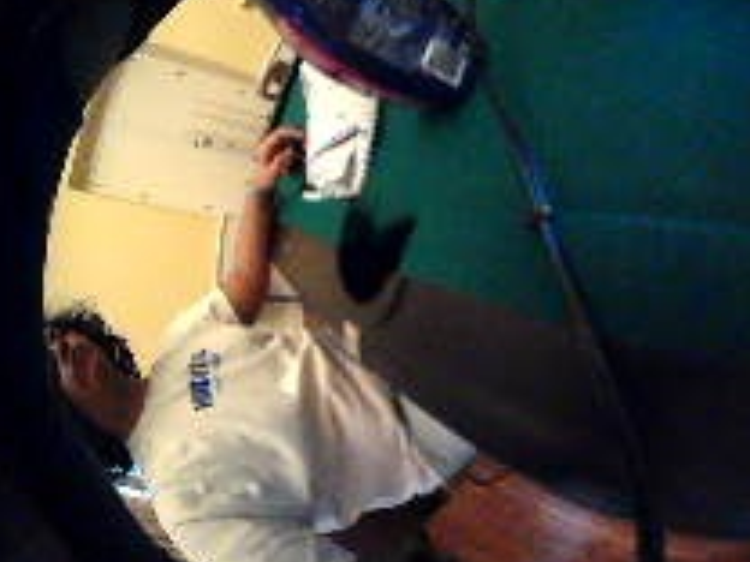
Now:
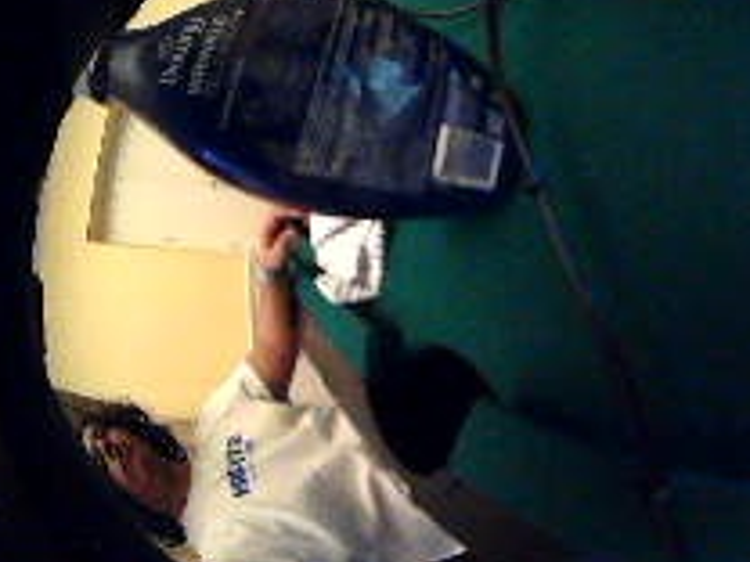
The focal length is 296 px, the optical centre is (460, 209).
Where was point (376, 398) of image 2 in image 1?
[345, 255]
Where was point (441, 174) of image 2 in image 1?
[426, 65]
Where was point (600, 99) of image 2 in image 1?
[533, 39]
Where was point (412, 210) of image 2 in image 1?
[405, 86]
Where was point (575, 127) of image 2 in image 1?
[515, 56]
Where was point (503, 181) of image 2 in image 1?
[464, 85]
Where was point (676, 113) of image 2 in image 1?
[575, 43]
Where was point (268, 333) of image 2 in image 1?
[246, 253]
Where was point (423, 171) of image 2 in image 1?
[416, 60]
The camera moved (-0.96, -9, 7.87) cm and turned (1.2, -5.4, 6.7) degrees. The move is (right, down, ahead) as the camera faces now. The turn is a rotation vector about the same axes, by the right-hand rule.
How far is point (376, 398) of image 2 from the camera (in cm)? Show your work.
In image 1: (345, 255)
Lens distortion: too large to triangulate
Depth by eye ≈ 20.6 cm
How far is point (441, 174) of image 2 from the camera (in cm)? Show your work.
In image 1: (426, 65)
Lens distortion: too large to triangulate
Depth by eye ≈ 14.4 cm
